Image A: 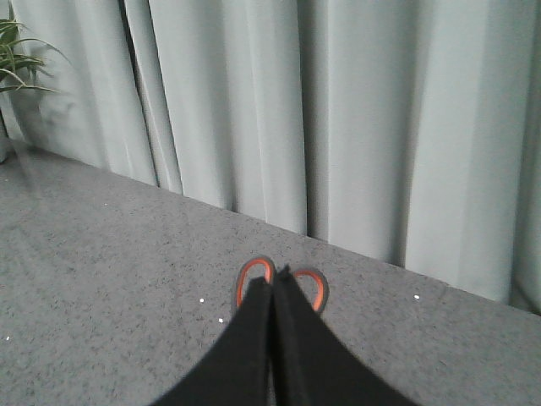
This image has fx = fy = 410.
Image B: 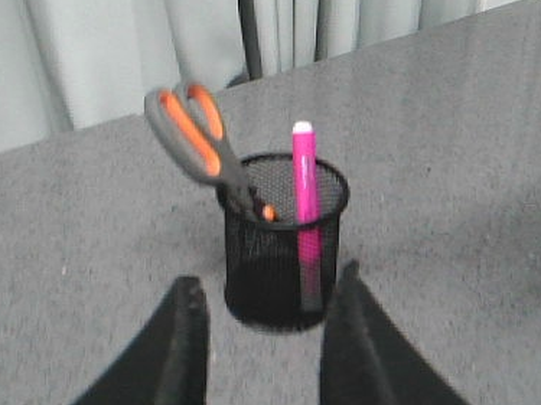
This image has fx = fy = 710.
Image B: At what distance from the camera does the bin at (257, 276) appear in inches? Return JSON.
{"estimate_in": 18.4}

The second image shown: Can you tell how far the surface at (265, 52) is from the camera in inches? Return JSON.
{"estimate_in": 32.7}

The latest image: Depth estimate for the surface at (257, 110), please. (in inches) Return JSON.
{"estimate_in": 29.5}

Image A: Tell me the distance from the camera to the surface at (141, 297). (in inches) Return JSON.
{"estimate_in": 21.0}

